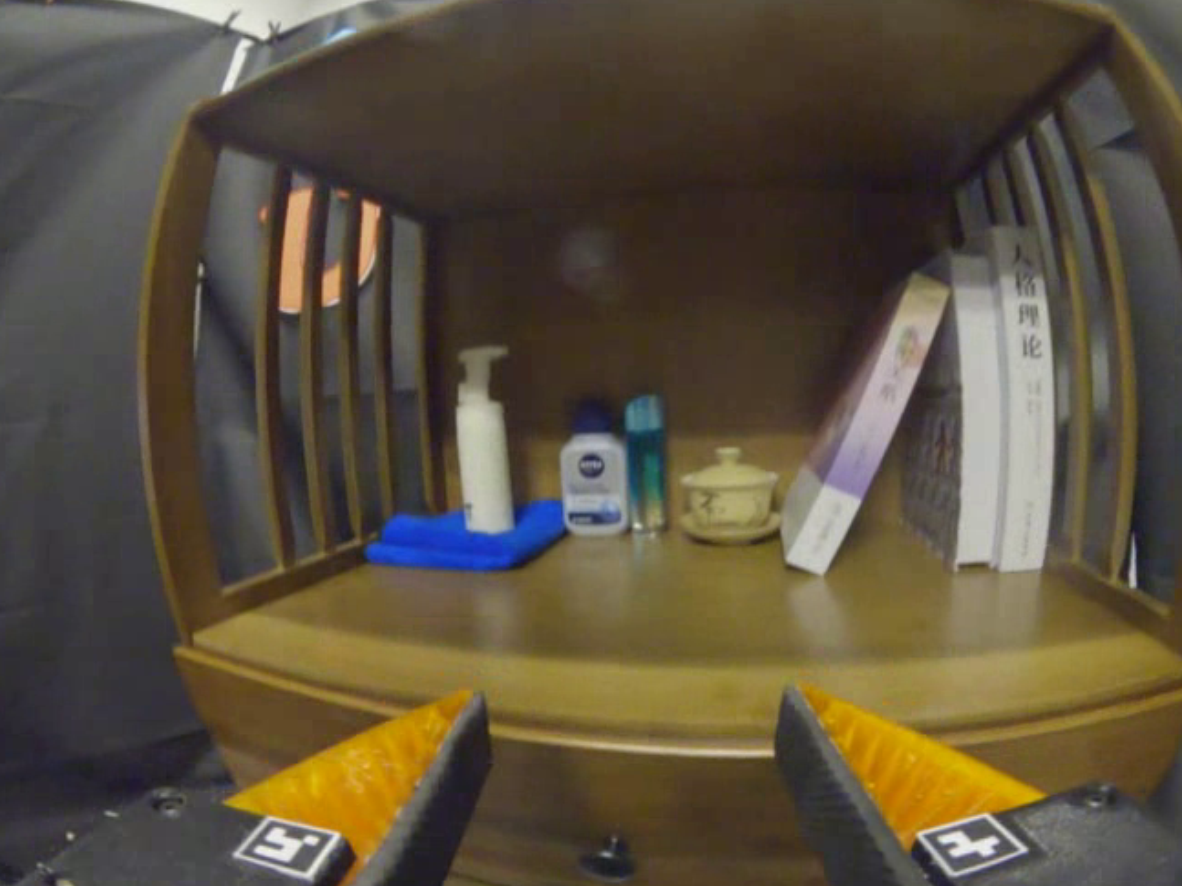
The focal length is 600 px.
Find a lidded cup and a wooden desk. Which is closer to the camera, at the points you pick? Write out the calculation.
Lidded cup: pixel (728, 497), depth ~ 46.6 cm
Wooden desk: pixel (656, 649), depth ~ 28.7 cm
Comparison: 28.7 < 46.6
Closer to the camera: wooden desk
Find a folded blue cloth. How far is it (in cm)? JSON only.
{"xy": [461, 539], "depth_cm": 44.7}
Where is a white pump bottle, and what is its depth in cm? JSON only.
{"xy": [485, 443], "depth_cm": 50.4}
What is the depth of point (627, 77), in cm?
28.2
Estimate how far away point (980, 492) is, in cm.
35.6
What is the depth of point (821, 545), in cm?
38.5
